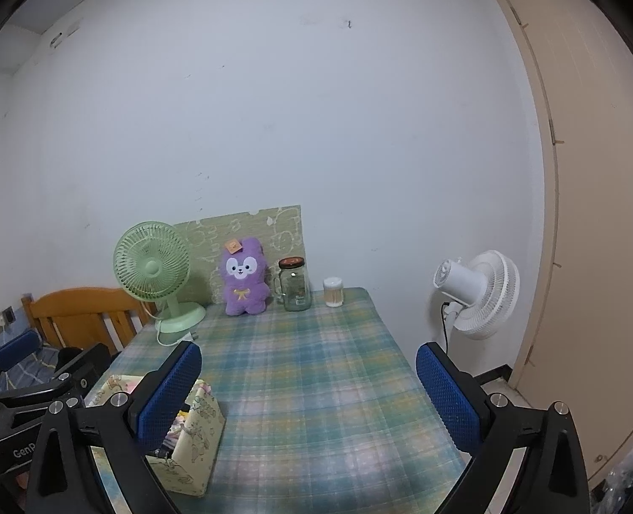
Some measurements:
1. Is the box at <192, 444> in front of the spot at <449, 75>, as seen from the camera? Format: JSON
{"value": true}
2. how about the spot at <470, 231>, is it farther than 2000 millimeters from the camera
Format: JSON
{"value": false}
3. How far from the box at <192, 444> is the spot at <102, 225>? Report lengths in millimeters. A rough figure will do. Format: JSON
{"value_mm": 847}
